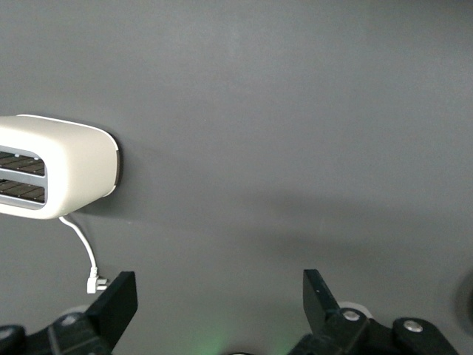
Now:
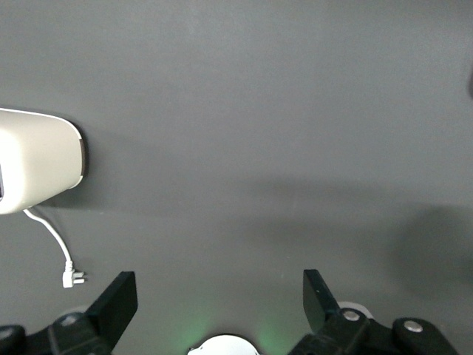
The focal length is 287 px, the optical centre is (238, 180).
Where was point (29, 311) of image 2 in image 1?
[52, 314]
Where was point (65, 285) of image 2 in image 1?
[89, 291]
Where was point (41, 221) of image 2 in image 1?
[72, 227]
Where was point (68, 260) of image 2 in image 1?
[93, 266]
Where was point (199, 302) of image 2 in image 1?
[217, 319]
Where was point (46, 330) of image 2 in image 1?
on the gripper
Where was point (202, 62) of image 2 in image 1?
[240, 83]
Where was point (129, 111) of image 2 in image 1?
[166, 126]
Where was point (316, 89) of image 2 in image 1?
[350, 114]
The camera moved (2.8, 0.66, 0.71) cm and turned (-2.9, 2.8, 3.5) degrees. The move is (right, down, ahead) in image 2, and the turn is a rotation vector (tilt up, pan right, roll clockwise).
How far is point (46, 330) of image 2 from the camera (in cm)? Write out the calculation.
Same point in image 1: it moves with the camera, so can't triangulate
Estimated depth ≈ 10.6 cm
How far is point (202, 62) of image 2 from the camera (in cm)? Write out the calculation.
Same point in image 1: (240, 83)
Lens distortion: small
Corrected for the turn = (240, 83) rotated by (2.9, -2.8, -3.5) degrees = (219, 67)
Parallax in x = 219 - 202 = 17 px
Pixels from centre = 219 - 238 = -19 px
Depth = (focal length * move right - pixels from centre * move ahead) / parallax = (287 * 2.8 - (-19) * 0.71) / 17 = (803.6 - (-13.49)) / 17 = 817.09 / 17 = 48.1 cm
